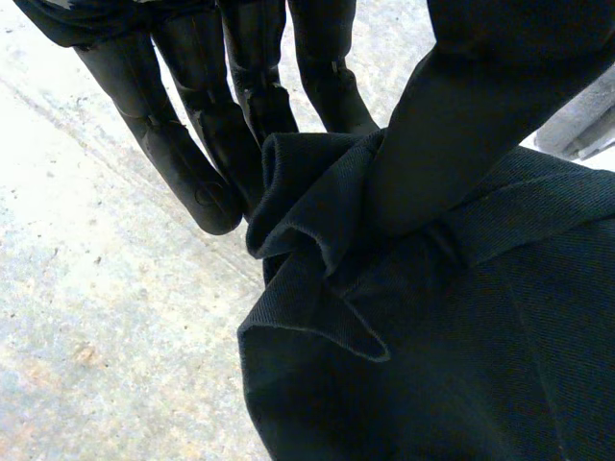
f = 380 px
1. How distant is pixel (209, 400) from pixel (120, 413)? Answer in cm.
I get 13.2 centimeters.
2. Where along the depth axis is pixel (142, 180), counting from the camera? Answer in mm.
It's 615 millimeters away.
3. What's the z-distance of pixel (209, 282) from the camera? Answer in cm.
Looks like 62.2 centimeters.
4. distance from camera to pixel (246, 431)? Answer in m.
Depth: 0.607 meters.
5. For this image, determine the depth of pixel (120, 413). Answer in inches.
It's about 22.4 inches away.
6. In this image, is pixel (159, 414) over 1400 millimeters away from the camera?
no
